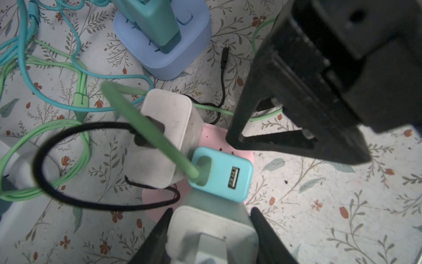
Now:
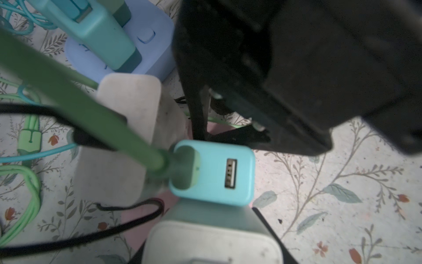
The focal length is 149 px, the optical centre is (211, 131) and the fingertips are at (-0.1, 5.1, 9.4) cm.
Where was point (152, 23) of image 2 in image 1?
[190, 7]
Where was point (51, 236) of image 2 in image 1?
[100, 180]
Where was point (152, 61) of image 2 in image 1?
[188, 42]
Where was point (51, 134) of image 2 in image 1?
[96, 99]
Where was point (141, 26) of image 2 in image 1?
[180, 9]
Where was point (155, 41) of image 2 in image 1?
[192, 24]
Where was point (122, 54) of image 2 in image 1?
[168, 33]
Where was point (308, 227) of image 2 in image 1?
[308, 188]
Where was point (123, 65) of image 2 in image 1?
[167, 43]
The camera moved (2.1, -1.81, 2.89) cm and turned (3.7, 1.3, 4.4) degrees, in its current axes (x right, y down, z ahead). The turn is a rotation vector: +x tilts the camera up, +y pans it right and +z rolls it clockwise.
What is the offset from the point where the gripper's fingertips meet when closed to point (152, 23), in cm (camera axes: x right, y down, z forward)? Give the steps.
Same point in image 1: (190, 7)
Lens distortion: small
With the camera's turn undone = (190, 7) rotated by (-3.7, -1.3, -4.4) degrees = (179, 24)
Disparity in x = 179 - 152 = 27 px
Pixels from centre = 179 - 211 = -32 px
Depth = (focal length * move right - pixels from centre * move ahead) / disparity = (149 * 2.1 - (-32) * 2.89) / 27 = (312.9 - (-92.48)) / 27 = 405.38 / 27 = 15.0 cm
Right of the camera ~ -5.9 cm
Down from the camera ~ -10.3 cm
From the fingertips = (right, down, depth) - fingertips = (-5.9, -10.3, 15.0) - (-0.1, 5.1, 9.4) = (-5.8, -15.4, 5.6) cm
Would closing now pinch that exact spot? no
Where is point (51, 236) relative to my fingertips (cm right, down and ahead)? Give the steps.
Same point in image 1: (100, 180)
Lens distortion: small
With the camera's turn undone = (100, 180) rotated by (-3.7, -1.3, -4.4) degrees = (96, 201)
Disparity in x = 96 - 51 = 45 px
Pixels from centre = 96 - 211 = -115 px
Depth = (focal length * move right - pixels from centre * move ahead) / disparity = (149 * 2.1 - (-115) * 2.89) / 45 = (312.9 - (-332.35)) / 45 = 645.25 / 45 = 14.3 cm
Right of the camera ~ -15.4 cm
Down from the camera ~ 9.5 cm
From the fingertips = (right, down, depth) - fingertips = (-15.4, 9.5, 14.3) - (-0.1, 5.1, 9.4) = (-15.3, 4.4, 4.9) cm
Would closing now pinch that exact spot? no
